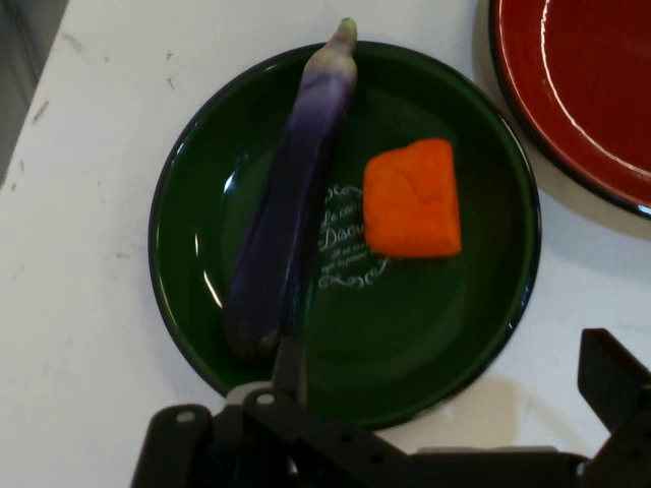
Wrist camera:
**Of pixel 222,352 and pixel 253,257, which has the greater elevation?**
pixel 253,257

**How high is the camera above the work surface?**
around 368 millimeters

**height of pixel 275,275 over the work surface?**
around 41 millimeters

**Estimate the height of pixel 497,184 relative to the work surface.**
around 18 millimeters

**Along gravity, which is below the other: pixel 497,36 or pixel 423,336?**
pixel 423,336

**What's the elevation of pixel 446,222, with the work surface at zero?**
around 56 millimeters

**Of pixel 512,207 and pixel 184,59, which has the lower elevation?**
pixel 184,59

